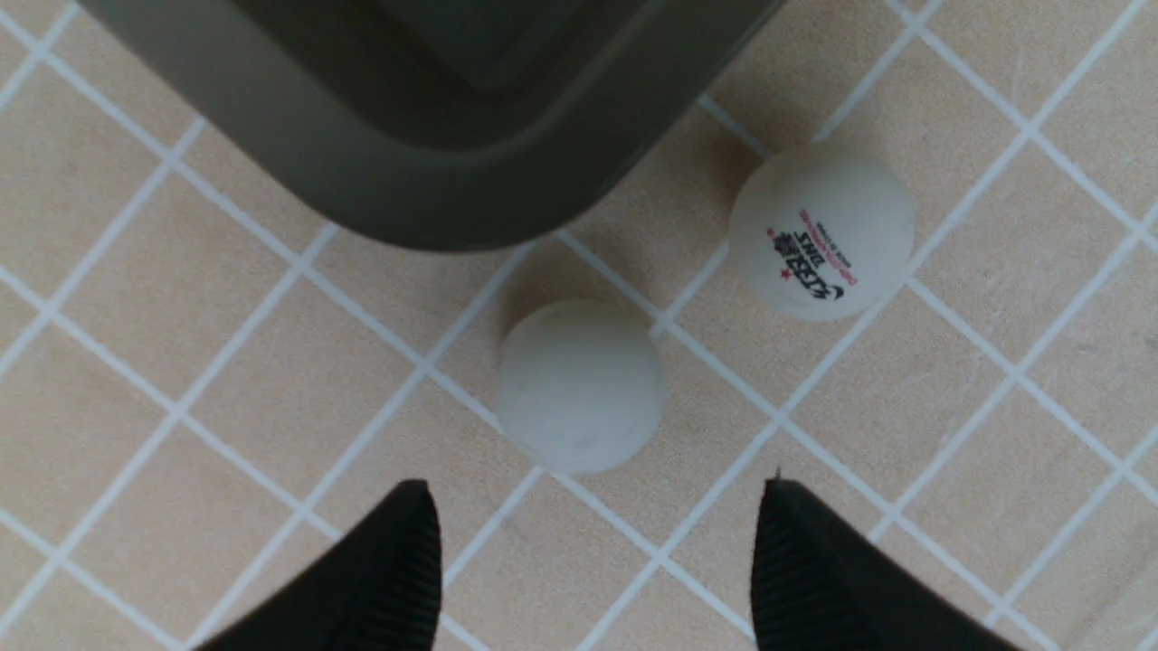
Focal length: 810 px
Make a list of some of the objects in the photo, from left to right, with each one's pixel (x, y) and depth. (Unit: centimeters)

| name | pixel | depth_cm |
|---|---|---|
| dark gray plastic container | [453, 125] | 12.3 |
| white ping pong ball | [581, 388] | 17.4 |
| white ping pong ball | [821, 231] | 17.1 |

